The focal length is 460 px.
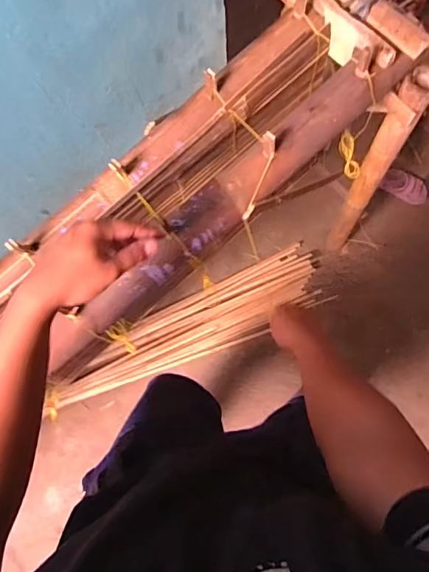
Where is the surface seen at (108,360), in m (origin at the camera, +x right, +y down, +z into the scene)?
(-0.348, 0.246, 1.504)

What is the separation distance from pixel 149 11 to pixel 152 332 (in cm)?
94.7

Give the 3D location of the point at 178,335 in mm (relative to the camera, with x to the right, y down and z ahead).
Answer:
(-120, 168, 1542)

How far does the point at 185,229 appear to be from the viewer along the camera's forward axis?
26.97 inches

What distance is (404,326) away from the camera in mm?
1545

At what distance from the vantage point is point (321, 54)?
730 millimetres

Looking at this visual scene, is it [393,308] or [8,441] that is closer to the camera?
[8,441]

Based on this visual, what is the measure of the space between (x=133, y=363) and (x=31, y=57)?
1.001 metres

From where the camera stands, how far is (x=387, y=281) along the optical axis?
156.4cm

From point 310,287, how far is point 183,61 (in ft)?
2.720

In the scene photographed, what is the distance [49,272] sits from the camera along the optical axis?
1.502 feet

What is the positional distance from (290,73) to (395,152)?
28.9 cm

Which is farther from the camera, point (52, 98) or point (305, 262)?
point (305, 262)

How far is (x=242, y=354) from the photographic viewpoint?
5.149 ft

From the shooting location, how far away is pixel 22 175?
3.221ft

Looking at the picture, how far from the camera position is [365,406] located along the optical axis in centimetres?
49.8

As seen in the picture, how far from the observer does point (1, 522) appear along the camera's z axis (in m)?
0.441

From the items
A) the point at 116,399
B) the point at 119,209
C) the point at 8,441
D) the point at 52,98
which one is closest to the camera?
the point at 8,441

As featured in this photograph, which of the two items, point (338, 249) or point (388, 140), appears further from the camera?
point (338, 249)

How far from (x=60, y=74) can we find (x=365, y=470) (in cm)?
80.4

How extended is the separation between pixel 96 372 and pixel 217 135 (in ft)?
3.368

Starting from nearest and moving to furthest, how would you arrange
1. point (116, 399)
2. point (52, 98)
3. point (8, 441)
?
1. point (8, 441)
2. point (52, 98)
3. point (116, 399)

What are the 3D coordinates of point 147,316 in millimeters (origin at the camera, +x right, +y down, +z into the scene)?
(-218, 100, 1497)
